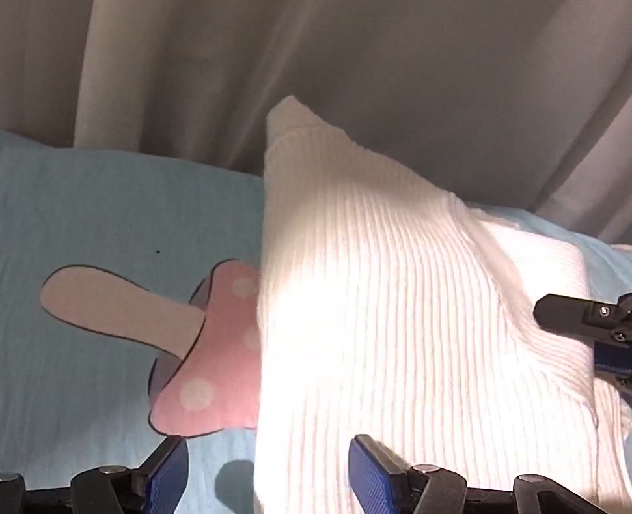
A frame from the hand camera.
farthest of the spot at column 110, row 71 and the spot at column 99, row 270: the spot at column 110, row 71
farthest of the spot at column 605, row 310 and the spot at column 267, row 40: the spot at column 267, row 40
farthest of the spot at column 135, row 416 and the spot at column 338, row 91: the spot at column 338, row 91
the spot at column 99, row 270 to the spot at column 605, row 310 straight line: 25.0cm
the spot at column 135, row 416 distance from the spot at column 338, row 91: 31.8cm
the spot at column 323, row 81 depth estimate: 39.3cm
